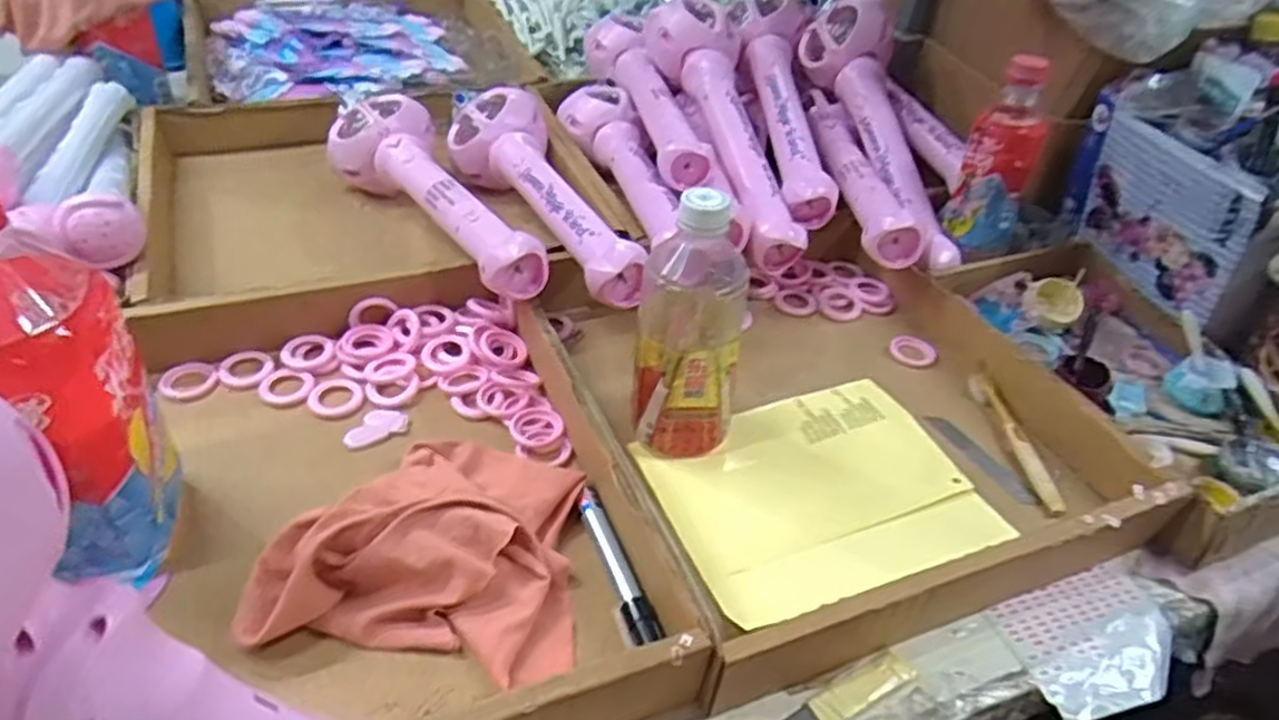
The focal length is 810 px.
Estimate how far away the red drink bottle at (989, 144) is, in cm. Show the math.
Endpoints: (1028, 54), (970, 258)
Actual size ≈ 18.4 cm
Size in pixels = √((1028 - 970)² + (258 - 54)²) = 212 px
Distance from the camera = focal length × actual size / size in pixels = 810 × 18.4 / 212 = 70.3 cm
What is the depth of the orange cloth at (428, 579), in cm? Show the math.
Endpoints: (232, 619), (574, 619)
Actual size ≈ 20.1 cm
Size in pixels = 574 - 232 = 342 px
Distance from the camera = focal length × actual size / size in pixels = 810 × 20.1 / 342 = 47.6 cm
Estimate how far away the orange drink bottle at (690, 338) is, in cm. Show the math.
Endpoints: (710, 188), (669, 458)
Actual size ≈ 17.7 cm
Size in pixels = √((710 - 669)² + (458 - 188)²) = 273 px
Distance from the camera = focal length × actual size / size in pixels = 810 × 17.7 / 273 = 52.5 cm
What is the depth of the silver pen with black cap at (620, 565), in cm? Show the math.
Endpoints: (585, 487), (649, 643)
Actual size ≈ 9.9 cm
Size in pixels = √((649 - 585)² + (643 - 487)²) = 169 px
Distance from the camera = focal length × actual size / size in pixels = 810 × 9.9 / 169 = 47.4 cm
